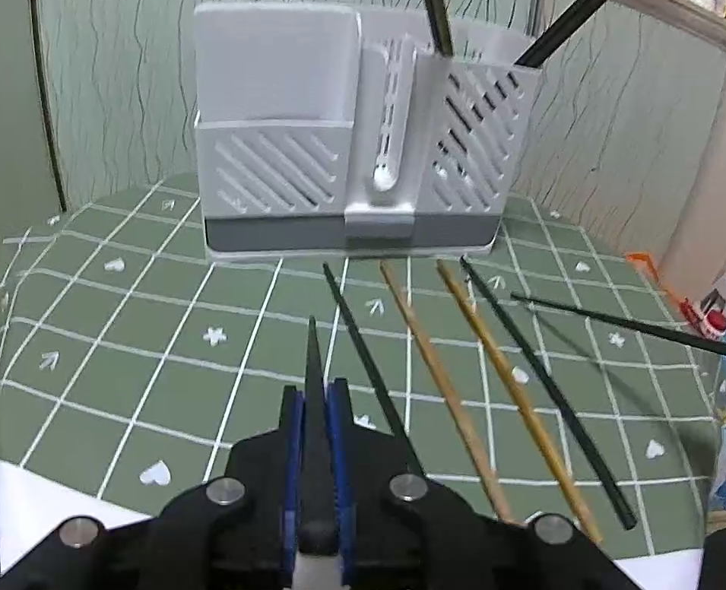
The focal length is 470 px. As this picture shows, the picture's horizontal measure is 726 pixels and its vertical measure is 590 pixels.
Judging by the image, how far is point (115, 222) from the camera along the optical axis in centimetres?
35.9

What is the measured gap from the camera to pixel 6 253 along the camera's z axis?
32.7 centimetres

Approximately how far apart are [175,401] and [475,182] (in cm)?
25.9

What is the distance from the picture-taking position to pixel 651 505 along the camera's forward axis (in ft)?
0.710

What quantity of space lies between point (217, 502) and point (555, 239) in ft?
1.419

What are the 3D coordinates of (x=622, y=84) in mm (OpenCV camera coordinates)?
(463, -358, 665)

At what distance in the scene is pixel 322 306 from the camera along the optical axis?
1.030 ft

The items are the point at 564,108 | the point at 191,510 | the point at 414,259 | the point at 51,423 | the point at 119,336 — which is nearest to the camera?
the point at 191,510

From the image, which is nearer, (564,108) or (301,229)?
(301,229)

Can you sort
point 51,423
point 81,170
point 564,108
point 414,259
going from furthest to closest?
point 81,170 > point 564,108 > point 414,259 > point 51,423

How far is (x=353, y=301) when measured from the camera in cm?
32.4

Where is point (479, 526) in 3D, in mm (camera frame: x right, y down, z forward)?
(20, 39, 70)

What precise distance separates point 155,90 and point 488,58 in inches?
24.77

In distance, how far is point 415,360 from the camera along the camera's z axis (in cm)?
28.7

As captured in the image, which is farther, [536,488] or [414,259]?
[414,259]

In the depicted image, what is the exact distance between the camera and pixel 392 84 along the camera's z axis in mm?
281

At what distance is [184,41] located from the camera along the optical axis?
2.190ft

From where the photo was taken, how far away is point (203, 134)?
0.271m

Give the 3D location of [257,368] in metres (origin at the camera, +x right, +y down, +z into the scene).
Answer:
(-0.061, 0.043, 0.264)

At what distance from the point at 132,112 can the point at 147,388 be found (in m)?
0.710

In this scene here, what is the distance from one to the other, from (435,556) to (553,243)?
0.417 metres

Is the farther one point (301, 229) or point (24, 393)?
point (301, 229)

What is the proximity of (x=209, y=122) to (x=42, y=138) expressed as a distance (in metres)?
0.743
